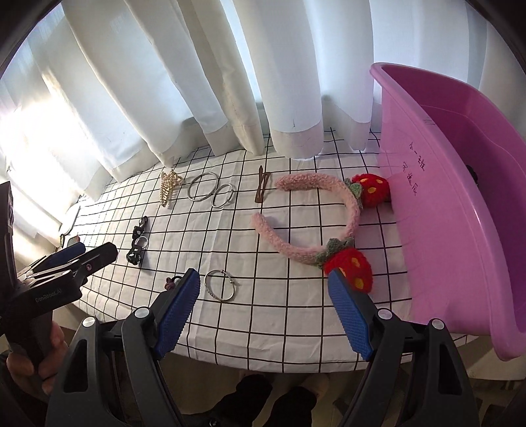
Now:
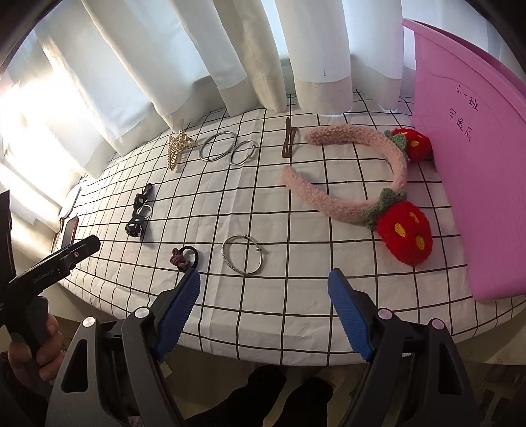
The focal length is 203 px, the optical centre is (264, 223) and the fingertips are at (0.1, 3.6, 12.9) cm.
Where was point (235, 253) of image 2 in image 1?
[214, 284]
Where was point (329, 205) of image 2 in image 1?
[285, 250]
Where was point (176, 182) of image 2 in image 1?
[168, 218]
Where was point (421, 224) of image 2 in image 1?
[361, 267]
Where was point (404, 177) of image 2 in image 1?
[353, 225]
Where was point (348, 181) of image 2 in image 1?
[308, 226]
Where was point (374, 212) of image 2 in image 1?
[322, 258]
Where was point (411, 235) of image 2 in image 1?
[351, 277]
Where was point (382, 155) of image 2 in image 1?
[342, 201]
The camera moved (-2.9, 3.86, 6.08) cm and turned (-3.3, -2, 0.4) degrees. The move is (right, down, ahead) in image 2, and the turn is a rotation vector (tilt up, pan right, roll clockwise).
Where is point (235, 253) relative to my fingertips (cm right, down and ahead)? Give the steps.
In image 1: (214, 284)
Lens distortion: too large to triangulate
Depth by eye ≈ 22.9 cm
Right of the camera = (x - centre x) * depth / focal length = (235 - 264) * 22.9 / 203 = -3.3 cm
Down from the camera = (y - centre y) * depth / focal length = (253 - 223) * 22.9 / 203 = 3.4 cm
From the fingertips = (right, down, depth) - fingertips = (-3.3, 3.4, 22.9) - (0.1, 3.6, 12.9) = (-3.4, -0.2, 10.0) cm
If I closed now, would that point be between the fingertips? no
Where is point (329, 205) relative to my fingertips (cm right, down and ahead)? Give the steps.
In image 1: (285, 250)
Lens distortion: small
Without the rotation = (285, 250) rotated by (3.3, 2, -0.4) degrees = (292, 238)
Disparity in x = 292 - 329 = -37 px
Pixels from centre = 292 - 264 = 28 px
Depth = (focal length * move right - pixels from centre * move ahead) / disparity = (203 * (-2.9) - 28 * 6.08) / (-37) = (-588.7 - 170.24) / (-37) = -758.94 / (-37) = 20.5 cm
Right of the camera ≈ 6.8 cm
Down from the camera ≈ -2.0 cm
From the fingertips = (right, down, depth) - fingertips = (6.8, -2.0, 20.5) - (0.1, 3.6, 12.9) = (6.7, -5.6, 7.6) cm
If I closed now, would that point be between the fingertips? no
